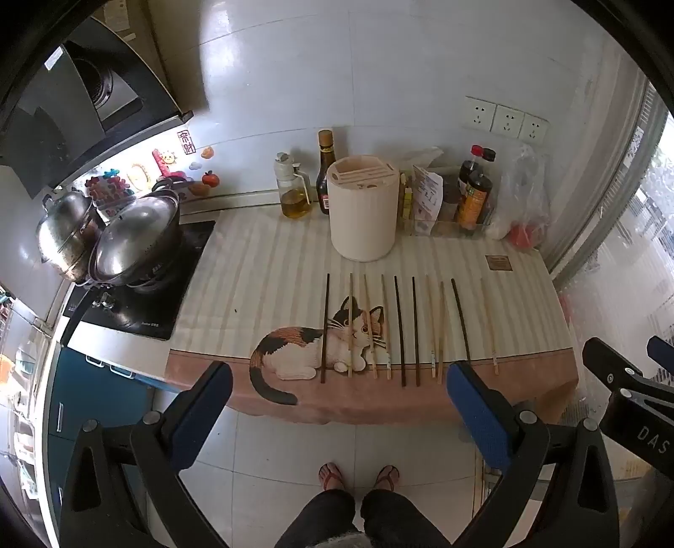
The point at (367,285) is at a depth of 0.564 m.
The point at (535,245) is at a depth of 0.571 m.
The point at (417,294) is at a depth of 0.545 m.
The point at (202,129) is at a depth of 0.524 m.
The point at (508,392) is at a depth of 0.408 m.
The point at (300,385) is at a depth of 0.453 m.
